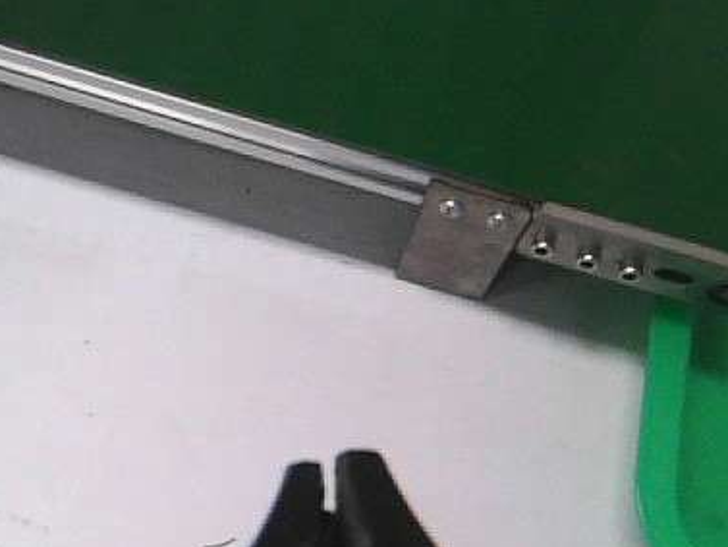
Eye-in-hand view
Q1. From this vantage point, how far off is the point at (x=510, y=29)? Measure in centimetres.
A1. 32.5 centimetres

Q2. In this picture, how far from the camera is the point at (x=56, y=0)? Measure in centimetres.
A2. 30.2 centimetres

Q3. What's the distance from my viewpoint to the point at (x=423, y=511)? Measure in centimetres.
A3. 32.2 centimetres

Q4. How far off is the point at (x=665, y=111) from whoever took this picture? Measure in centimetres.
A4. 32.0 centimetres

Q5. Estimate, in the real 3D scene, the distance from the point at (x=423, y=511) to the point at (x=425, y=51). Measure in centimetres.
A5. 15.4 centimetres

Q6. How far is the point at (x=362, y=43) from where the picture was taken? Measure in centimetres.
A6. 31.4 centimetres

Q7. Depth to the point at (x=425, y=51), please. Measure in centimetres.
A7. 31.6 centimetres

